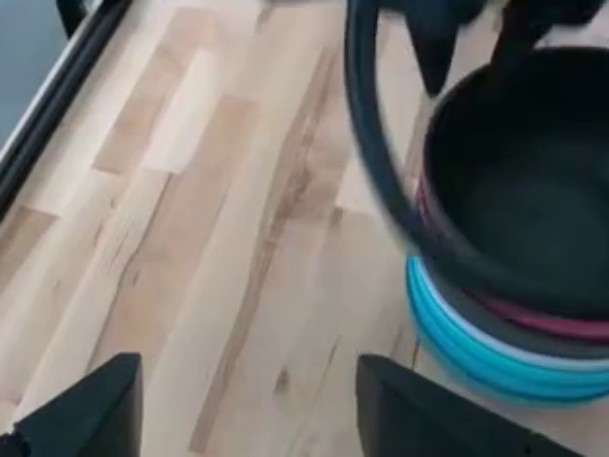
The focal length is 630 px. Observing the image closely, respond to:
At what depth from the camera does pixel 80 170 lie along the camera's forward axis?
54.9cm

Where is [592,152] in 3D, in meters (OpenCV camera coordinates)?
(0.160, -0.042, 0.394)

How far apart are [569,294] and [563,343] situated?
0.144 feet

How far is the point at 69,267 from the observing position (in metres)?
0.49

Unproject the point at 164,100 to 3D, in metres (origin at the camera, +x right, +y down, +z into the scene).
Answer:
(-0.134, -0.122, 0.594)

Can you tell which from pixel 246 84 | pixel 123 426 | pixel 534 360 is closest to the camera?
pixel 123 426

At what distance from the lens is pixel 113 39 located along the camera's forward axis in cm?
64.0

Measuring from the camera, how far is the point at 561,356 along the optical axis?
1.072ft

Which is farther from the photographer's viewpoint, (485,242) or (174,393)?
(174,393)

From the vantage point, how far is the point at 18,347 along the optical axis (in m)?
0.46

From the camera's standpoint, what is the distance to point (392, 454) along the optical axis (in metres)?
0.09

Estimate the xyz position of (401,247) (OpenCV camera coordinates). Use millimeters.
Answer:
(72, 16, 508)

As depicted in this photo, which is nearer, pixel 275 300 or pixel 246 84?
pixel 275 300

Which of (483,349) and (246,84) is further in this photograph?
(246,84)

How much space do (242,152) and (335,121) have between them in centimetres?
8.8

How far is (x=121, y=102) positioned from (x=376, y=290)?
30.3cm

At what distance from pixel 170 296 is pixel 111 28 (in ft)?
1.06

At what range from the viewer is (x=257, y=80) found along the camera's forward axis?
607 mm

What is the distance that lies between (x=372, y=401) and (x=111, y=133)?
0.52 metres

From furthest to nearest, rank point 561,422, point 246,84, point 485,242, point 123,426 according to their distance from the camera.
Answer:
point 246,84 > point 561,422 > point 485,242 > point 123,426

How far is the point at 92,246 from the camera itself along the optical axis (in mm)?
506

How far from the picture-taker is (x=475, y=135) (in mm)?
378

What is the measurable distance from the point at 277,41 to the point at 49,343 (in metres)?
0.36
